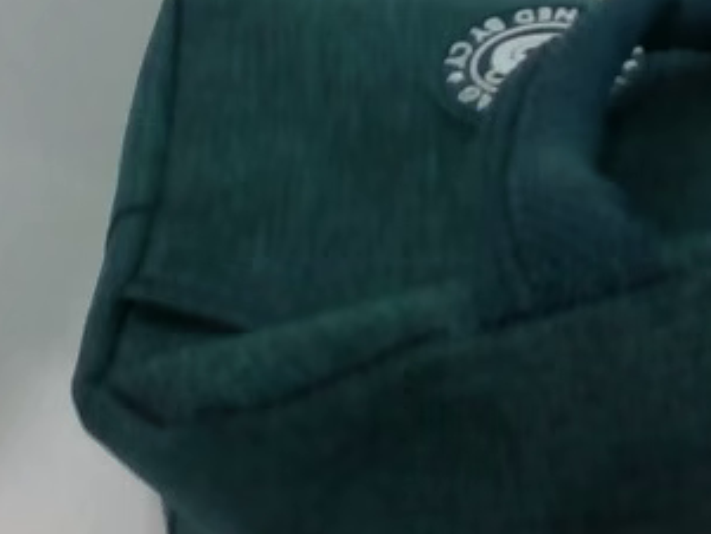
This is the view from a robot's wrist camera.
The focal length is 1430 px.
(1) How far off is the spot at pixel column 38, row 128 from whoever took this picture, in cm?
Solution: The camera is 35.5 cm from the spot at pixel column 38, row 128.
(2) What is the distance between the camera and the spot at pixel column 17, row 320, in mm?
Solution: Maybe 343 mm.
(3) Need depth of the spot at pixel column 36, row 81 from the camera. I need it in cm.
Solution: Around 35.8 cm.
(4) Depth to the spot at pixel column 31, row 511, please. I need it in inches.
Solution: About 13.2 in from the camera.
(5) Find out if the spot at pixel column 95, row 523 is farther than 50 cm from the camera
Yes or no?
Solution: No
